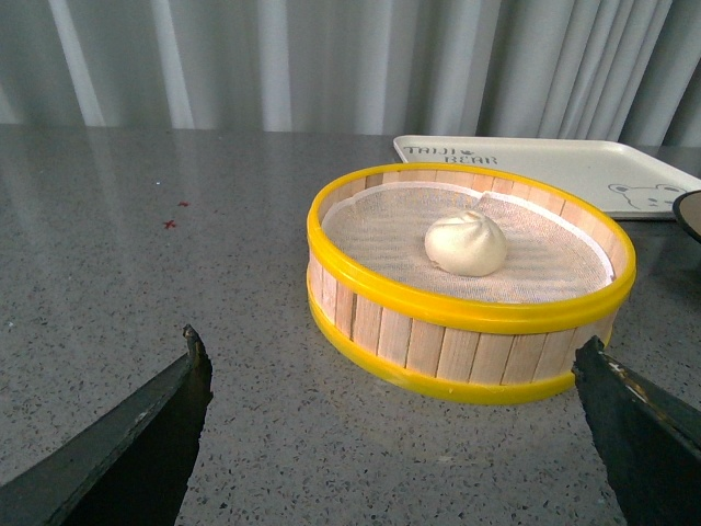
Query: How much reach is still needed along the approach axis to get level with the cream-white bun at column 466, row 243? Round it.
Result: 19 cm
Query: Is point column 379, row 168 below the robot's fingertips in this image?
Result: no
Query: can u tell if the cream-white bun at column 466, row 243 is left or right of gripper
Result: right
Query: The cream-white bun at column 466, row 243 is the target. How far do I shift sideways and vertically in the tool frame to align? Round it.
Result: right by 7 cm, down by 6 cm
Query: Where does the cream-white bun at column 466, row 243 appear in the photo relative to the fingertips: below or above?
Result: above
